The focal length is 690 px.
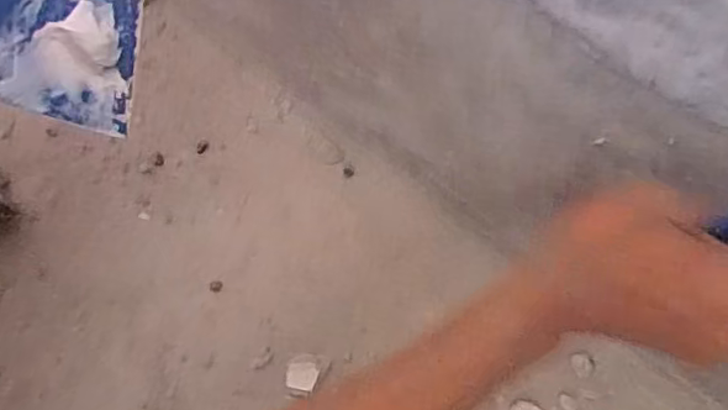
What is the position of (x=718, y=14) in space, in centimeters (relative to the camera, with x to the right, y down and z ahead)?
(15.0, -8.1, 29.4)

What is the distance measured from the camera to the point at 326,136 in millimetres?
642

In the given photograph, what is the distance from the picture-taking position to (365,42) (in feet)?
1.642

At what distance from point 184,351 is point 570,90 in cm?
36.2

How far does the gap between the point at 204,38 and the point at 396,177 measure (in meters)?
0.249

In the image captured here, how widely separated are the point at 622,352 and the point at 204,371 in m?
0.329

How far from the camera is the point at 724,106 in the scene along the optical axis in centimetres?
32.3

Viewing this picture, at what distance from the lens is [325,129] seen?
64.4 centimetres

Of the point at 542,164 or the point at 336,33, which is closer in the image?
the point at 542,164

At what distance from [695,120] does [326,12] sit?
274 mm

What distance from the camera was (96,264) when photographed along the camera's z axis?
0.591m

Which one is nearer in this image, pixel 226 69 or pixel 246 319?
pixel 246 319

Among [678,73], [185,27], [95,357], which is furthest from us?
[185,27]

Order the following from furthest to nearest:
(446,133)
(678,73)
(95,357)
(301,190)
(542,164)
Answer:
(301,190), (95,357), (446,133), (542,164), (678,73)

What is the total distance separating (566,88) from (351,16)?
6.91 inches

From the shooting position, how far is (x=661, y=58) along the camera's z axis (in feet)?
1.085

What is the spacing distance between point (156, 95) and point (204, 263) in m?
0.184

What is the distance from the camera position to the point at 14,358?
0.552 metres

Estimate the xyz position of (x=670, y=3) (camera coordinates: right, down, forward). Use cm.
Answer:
(13.5, -8.9, 30.7)

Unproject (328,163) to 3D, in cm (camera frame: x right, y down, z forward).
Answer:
(-3.2, -3.8, 63.4)

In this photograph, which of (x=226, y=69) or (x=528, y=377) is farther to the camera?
(x=226, y=69)

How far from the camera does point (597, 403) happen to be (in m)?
0.541

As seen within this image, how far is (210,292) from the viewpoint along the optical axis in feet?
1.904
